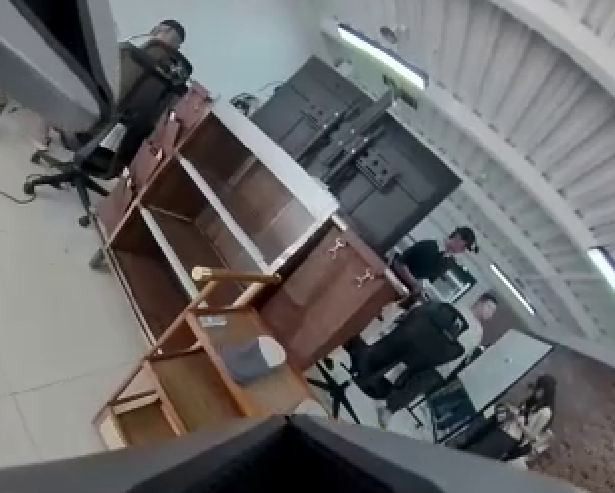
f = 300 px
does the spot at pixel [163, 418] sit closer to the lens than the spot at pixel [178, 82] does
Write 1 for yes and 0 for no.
1
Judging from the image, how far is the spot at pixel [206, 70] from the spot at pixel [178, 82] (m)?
2.0
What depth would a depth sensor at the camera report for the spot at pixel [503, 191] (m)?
3.7
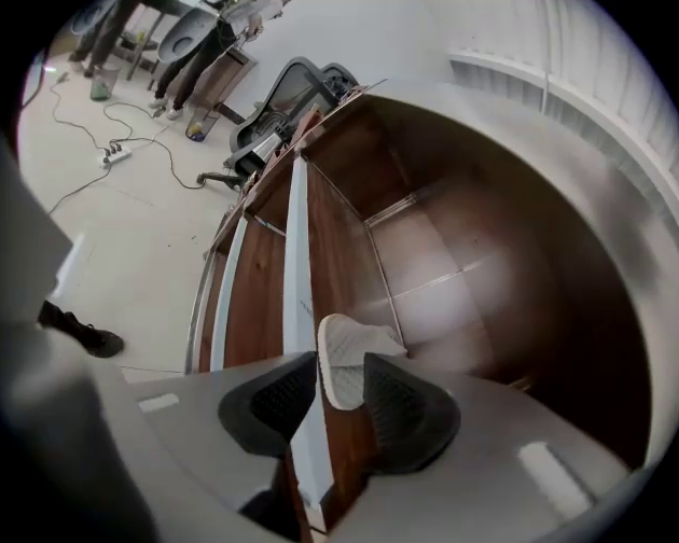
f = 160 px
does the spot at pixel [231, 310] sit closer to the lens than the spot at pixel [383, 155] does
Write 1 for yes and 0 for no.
1
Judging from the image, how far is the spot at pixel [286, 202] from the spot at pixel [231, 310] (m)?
0.4
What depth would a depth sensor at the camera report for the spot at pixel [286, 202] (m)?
0.6
